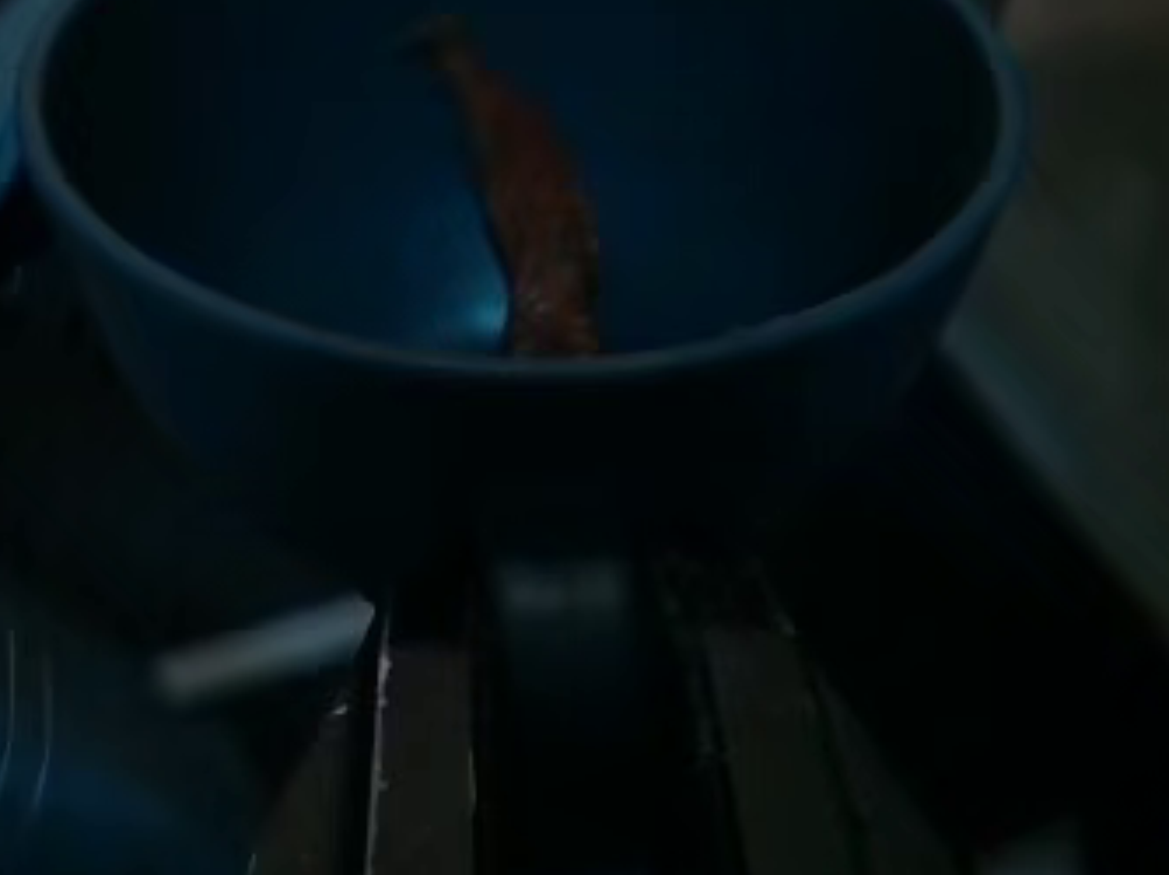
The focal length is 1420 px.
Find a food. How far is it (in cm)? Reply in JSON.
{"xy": [537, 190], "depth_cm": 15.3}
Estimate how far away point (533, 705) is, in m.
0.091
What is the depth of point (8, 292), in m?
0.429
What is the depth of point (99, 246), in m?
0.104
